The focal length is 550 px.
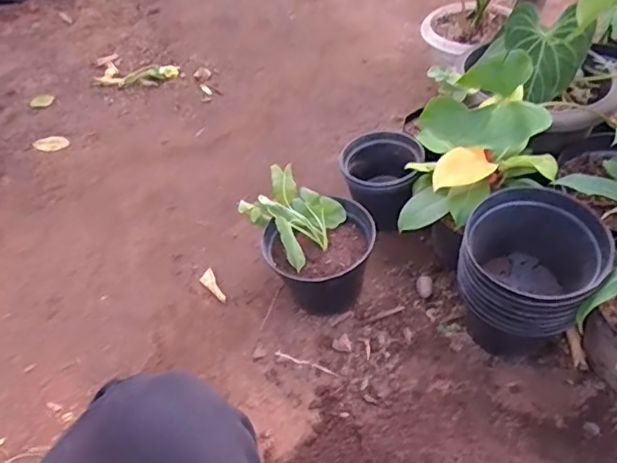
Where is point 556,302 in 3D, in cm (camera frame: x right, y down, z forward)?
(30.3, 8.6, 67.0)

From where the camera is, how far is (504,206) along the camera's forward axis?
0.74 m

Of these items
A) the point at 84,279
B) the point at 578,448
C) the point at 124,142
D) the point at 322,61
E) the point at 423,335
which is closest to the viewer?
the point at 578,448

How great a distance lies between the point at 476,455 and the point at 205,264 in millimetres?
541

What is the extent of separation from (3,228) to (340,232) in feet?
2.11

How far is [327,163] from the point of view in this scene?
1.09m

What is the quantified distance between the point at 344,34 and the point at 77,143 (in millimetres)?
680

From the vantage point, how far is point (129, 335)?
87.8cm

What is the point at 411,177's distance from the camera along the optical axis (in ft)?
2.86

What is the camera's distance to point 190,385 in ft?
1.26

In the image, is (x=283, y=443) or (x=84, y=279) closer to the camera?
(x=283, y=443)

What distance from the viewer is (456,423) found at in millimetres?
701

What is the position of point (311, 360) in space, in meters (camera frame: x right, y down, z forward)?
(0.004, 0.194, 0.825)

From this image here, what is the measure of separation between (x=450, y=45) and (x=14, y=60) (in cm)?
106.3

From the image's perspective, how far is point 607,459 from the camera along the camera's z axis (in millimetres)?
706

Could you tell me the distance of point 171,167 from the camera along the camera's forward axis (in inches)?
44.41

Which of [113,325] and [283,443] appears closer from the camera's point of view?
[283,443]

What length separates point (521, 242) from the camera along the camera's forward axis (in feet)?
2.57

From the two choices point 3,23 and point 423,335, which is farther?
point 3,23

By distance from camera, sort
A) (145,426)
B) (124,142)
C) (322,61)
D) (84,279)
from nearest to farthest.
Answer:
(145,426) < (84,279) < (124,142) < (322,61)

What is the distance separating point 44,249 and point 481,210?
74.7 cm

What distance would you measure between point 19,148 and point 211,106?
41.0cm

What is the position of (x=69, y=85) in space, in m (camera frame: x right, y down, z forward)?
(-0.556, -0.340, 1.267)
